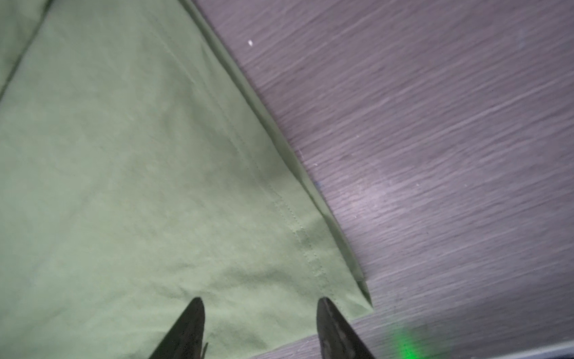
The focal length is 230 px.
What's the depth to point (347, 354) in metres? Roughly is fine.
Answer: That's 0.07 m.
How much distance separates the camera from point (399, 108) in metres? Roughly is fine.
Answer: Maybe 0.13 m.
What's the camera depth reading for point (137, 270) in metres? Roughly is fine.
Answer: I'd estimate 0.16 m.
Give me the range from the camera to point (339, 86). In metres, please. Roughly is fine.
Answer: Close to 0.12 m.
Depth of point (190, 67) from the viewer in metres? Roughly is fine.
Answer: It's 0.12 m away.
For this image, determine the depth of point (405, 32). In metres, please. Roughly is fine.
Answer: 0.12 m, roughly.
